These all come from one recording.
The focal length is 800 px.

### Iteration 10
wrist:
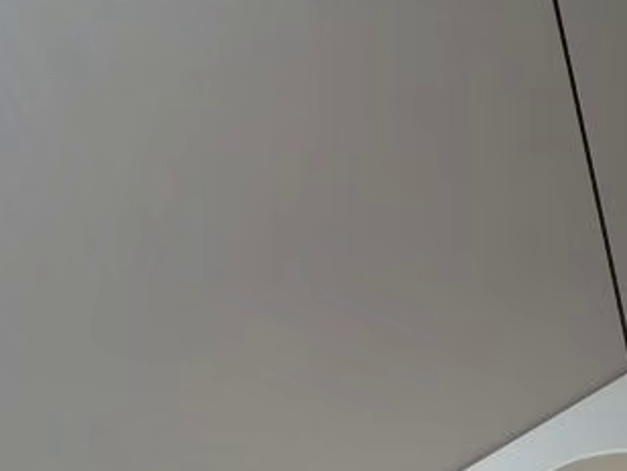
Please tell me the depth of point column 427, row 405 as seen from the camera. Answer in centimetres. 57.6cm
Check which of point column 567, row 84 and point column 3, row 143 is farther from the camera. point column 567, row 84
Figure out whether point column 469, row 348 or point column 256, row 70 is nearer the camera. point column 256, row 70

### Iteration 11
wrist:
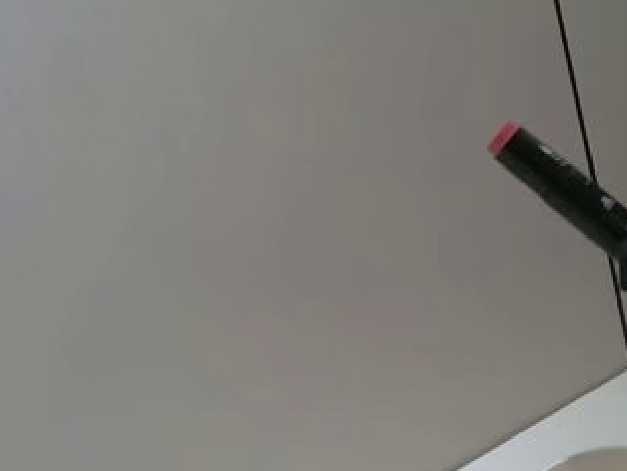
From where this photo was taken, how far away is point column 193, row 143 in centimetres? 48.6cm
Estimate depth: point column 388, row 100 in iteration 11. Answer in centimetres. 52.1cm
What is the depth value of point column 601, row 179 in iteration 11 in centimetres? 59.2cm

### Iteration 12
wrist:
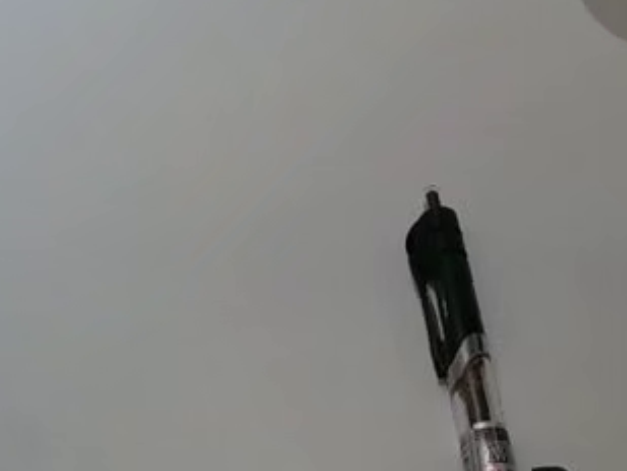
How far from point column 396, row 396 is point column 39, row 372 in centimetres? 9.4cm
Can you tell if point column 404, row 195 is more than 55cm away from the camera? nope
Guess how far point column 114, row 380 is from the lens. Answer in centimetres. 21.6cm
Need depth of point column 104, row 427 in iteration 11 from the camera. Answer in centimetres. 50.1cm

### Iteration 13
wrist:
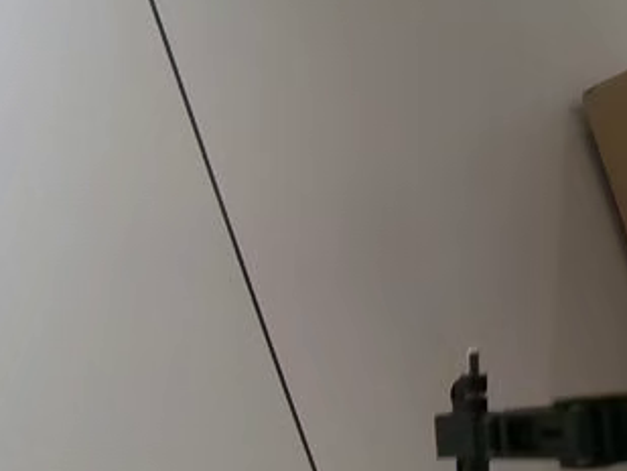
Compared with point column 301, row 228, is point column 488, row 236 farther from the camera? yep

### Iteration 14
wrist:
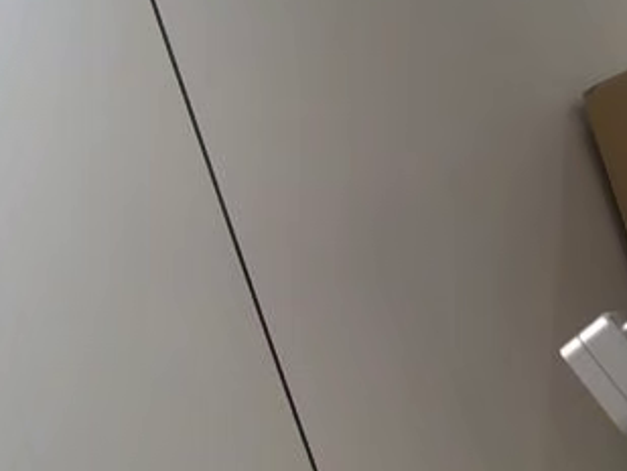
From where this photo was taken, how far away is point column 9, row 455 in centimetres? 51.3cm
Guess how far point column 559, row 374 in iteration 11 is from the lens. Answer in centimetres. 61.2cm
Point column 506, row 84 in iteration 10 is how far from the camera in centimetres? 54.8cm
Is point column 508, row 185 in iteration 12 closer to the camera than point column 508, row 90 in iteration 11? yep
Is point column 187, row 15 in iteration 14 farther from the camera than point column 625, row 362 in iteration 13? nope
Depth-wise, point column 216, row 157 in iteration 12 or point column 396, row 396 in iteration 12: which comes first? point column 396, row 396 in iteration 12
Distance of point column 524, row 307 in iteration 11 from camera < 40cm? nope
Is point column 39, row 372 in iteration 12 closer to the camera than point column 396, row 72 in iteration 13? yep
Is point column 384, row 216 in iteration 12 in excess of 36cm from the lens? nope
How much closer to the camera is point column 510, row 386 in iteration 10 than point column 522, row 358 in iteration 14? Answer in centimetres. 24.9cm
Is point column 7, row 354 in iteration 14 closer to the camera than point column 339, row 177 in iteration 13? yep
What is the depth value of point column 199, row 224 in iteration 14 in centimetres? 63.9cm
